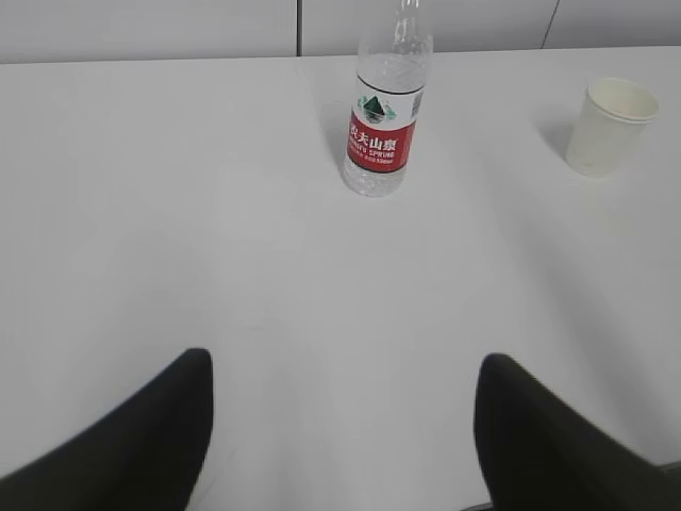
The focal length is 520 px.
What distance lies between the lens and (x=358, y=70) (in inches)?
18.13

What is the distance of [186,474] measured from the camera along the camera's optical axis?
0.08m

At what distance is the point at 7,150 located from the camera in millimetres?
530

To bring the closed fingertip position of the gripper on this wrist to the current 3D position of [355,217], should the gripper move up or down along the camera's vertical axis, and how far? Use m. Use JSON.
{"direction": "up", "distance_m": 0.051}

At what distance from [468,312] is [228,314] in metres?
0.20

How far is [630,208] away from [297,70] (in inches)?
16.74

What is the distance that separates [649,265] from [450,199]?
191mm

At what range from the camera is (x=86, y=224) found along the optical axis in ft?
1.55

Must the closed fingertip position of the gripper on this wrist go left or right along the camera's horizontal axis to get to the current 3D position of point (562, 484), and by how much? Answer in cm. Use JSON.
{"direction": "right", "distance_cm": 2.8}

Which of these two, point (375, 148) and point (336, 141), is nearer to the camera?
point (375, 148)

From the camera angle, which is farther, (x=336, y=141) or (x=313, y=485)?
(x=336, y=141)

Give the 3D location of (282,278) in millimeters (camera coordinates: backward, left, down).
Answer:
(-447, 50, 35)

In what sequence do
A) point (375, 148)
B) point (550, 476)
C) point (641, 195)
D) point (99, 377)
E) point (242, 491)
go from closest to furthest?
point (550, 476) < point (242, 491) < point (99, 377) < point (375, 148) < point (641, 195)

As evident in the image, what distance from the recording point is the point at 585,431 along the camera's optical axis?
0.09 m

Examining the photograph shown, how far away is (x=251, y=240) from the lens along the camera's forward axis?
474 mm

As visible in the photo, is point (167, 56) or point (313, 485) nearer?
point (313, 485)

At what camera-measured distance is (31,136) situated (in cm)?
54.9

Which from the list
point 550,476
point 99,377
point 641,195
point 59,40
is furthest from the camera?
point 59,40

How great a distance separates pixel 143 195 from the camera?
503 mm

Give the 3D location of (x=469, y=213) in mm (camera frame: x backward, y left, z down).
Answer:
(-522, -129, -24)

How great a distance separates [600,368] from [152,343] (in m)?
0.34

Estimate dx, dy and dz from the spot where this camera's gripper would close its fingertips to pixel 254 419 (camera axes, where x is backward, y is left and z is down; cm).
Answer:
(-24.0, 6.1, 9.3)

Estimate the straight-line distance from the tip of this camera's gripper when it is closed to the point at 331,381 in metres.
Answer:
0.27

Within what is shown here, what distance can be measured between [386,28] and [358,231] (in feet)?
0.58

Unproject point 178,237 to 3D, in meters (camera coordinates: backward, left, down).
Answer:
(-0.468, 0.145, 0.000)

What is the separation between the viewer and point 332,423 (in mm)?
363

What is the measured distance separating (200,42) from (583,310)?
1.841ft
